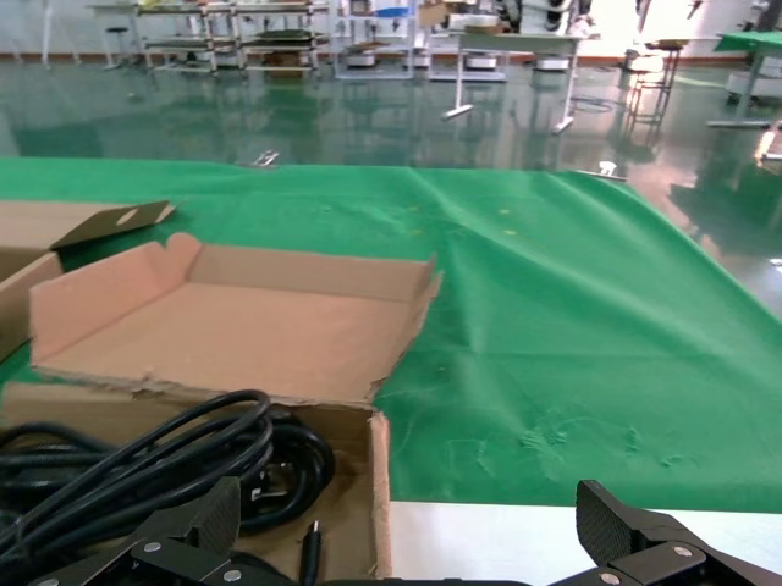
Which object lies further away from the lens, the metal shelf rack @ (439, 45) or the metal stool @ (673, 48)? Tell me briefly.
Farther: the metal shelf rack

